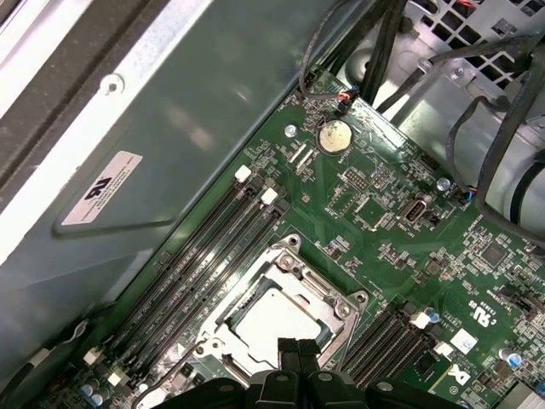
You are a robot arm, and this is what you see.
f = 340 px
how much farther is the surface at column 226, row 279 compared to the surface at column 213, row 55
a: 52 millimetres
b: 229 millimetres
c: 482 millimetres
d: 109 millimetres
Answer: d
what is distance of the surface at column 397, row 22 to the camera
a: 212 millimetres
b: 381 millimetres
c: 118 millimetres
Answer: a
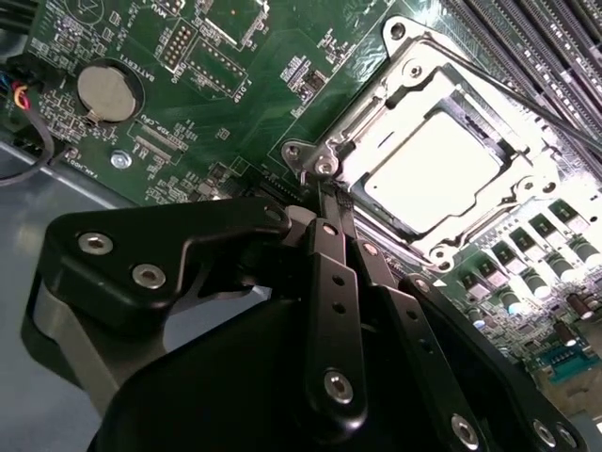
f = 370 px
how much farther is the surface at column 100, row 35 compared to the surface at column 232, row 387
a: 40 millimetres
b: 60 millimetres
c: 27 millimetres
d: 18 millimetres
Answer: b
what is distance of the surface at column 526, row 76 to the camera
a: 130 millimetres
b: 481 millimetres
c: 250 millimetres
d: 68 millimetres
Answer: a
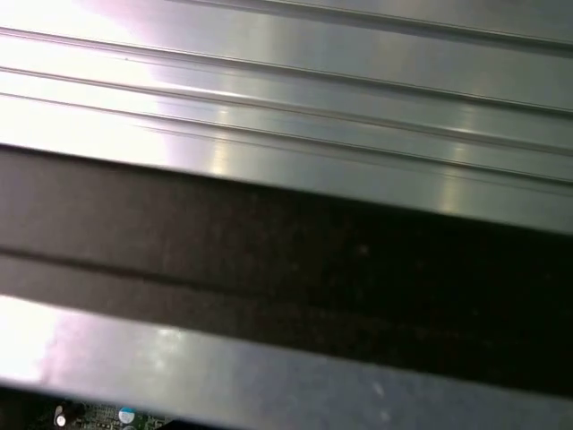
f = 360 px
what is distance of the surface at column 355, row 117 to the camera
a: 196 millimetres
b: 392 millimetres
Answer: a
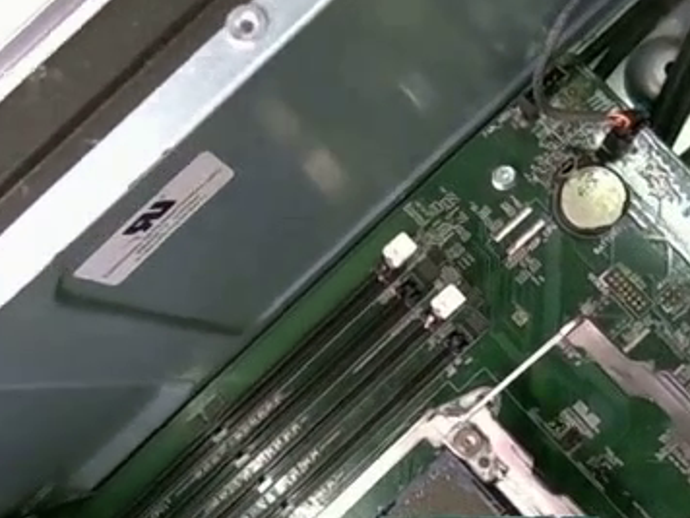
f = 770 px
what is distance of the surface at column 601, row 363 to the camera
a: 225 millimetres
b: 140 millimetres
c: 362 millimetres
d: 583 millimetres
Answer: a
